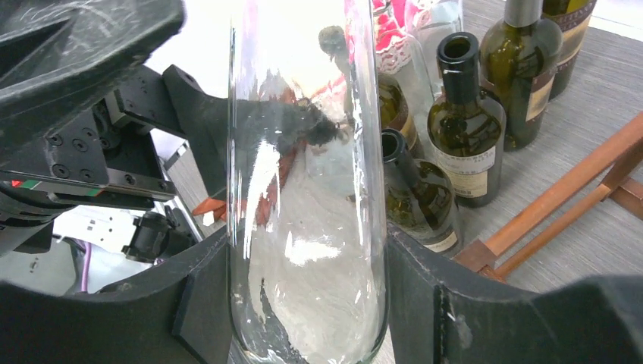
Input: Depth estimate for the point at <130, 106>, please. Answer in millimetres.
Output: approx. 174 millimetres
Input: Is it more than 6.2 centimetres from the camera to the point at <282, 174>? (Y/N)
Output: Y
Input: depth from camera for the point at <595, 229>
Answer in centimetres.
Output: approx. 39.9 centimetres
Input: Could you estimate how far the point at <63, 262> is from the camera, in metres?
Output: approx. 0.836 metres
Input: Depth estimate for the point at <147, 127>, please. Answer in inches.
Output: approx. 7.3 inches
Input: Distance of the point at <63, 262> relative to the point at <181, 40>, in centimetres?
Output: approx. 63.9 centimetres
